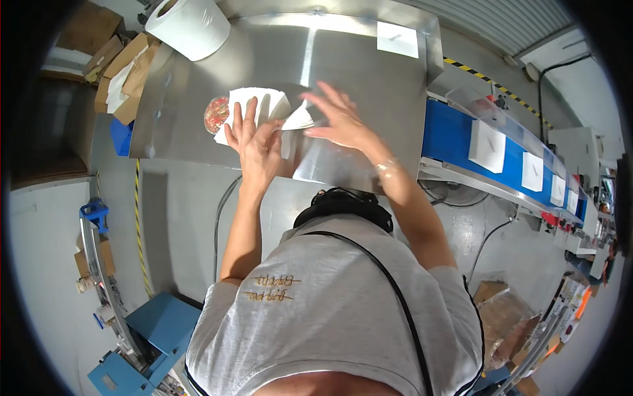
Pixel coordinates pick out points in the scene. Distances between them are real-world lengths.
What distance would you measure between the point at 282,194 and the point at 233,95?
3.486ft

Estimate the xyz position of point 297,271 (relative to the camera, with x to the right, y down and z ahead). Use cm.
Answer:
(-2.7, 7.6, 22.3)

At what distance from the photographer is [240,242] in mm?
340

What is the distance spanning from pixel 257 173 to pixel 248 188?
3.2 centimetres

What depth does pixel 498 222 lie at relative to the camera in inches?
48.69

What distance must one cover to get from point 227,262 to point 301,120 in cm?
29.5

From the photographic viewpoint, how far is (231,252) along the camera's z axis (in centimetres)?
34.6

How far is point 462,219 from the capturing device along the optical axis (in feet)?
4.151

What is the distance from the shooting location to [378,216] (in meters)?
0.453

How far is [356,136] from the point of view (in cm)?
33.8

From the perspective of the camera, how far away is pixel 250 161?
0.300 meters

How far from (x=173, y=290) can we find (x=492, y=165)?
245.0 centimetres

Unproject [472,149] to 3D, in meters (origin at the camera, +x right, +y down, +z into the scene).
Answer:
(0.404, -0.146, 0.416)

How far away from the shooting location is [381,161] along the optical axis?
0.339m

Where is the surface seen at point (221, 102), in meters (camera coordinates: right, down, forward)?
(-0.213, -0.216, 0.354)

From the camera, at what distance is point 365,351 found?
5.45 inches
